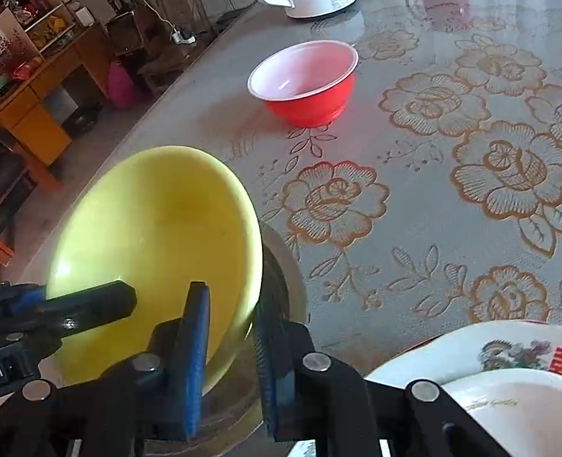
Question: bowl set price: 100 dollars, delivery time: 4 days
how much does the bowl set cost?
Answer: the bowl set costs 100 dollars.

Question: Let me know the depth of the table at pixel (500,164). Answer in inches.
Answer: 9.8

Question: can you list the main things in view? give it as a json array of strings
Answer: ["yellow bowl", "red bowl with a pale pink inside", "round plate under the yellow bowl", "white dish with a floral rim", "floral tablecloth", "black gripper", "wooden desk"]

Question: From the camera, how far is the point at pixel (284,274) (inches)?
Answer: 7.7

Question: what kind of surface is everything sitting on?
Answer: a table with a floral-patterned cover

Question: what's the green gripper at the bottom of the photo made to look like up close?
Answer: the gripper isn't green, it's black with metal screws.

